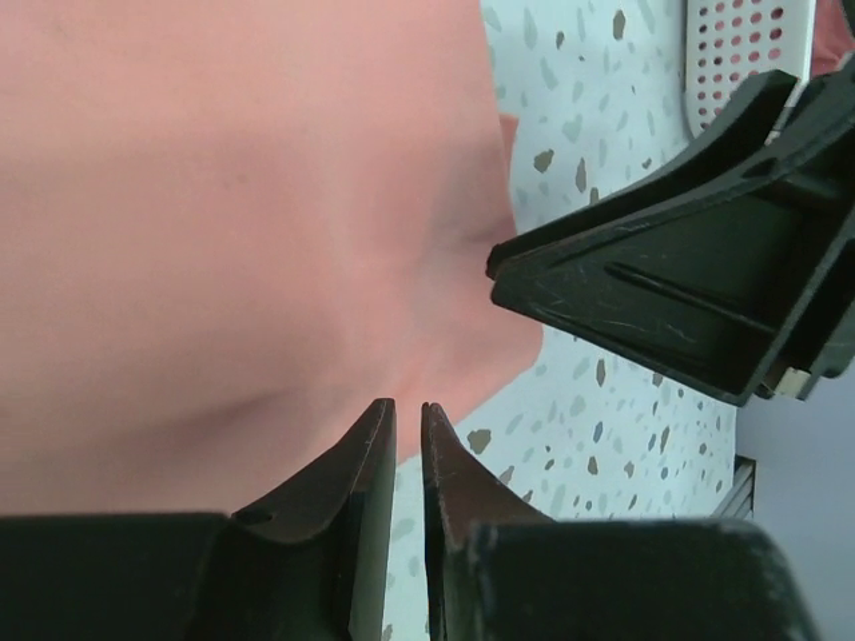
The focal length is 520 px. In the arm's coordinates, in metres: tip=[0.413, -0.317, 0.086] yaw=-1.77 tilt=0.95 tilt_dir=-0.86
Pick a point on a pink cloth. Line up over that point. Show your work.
Pink cloth: at (257, 207)
Going straight down, the gripper lands at: (329, 381)
Gap right in the image: about -0.024 m
Gap up in the image: about 0.057 m
Image right, in the arm's axes = (cos(yaw), sin(yaw)) = (cos(-1.77), sin(-1.77)) = (-0.198, -0.980)
Image up, in the arm's axes = (-sin(yaw), cos(yaw)) = (0.980, -0.198)
Move = gap right * image right + gap up * image up = -0.024 * (-0.198, -0.980) + 0.057 * (0.980, -0.198) = (0.061, 0.012) m
Target = tip + move = (0.413, -0.317) + (0.061, 0.012) = (0.474, -0.305) m
Distance to move = sqrt(0.061^2 + 0.012^2) = 0.062 m
Lined up before moving (within 0.02 m)? 0.062 >= 0.02, so no
